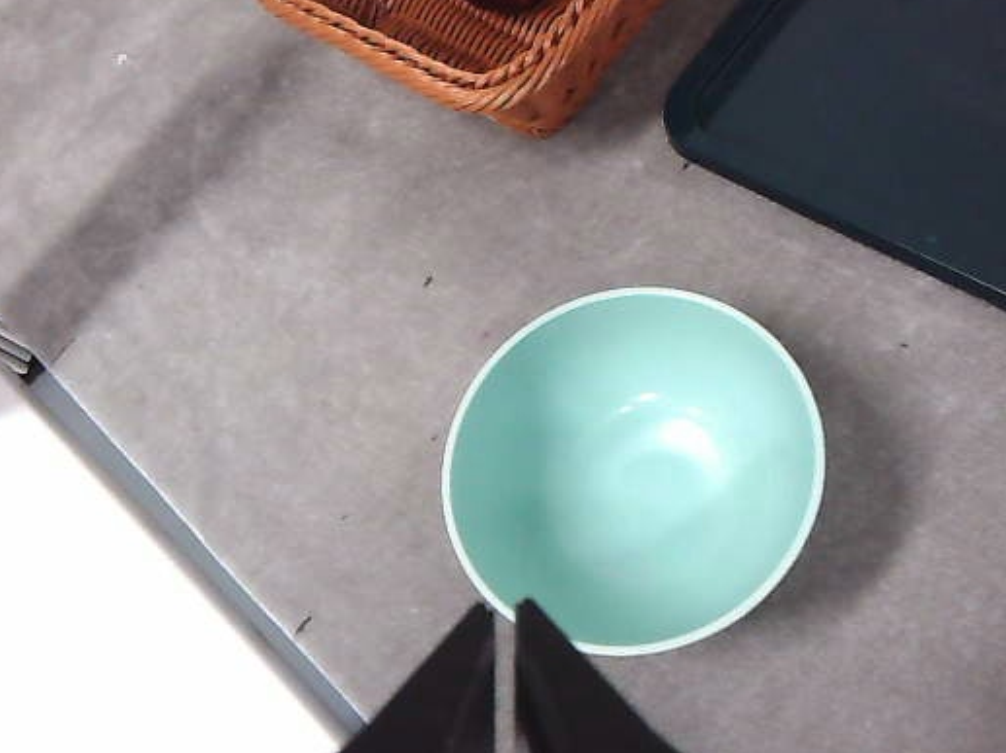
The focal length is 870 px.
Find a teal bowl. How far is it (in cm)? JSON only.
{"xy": [635, 467], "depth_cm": 31.6}
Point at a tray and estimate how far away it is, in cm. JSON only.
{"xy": [950, 131], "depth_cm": 32.7}
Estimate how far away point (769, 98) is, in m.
0.36
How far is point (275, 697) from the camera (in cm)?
34.6
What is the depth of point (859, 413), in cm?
30.5
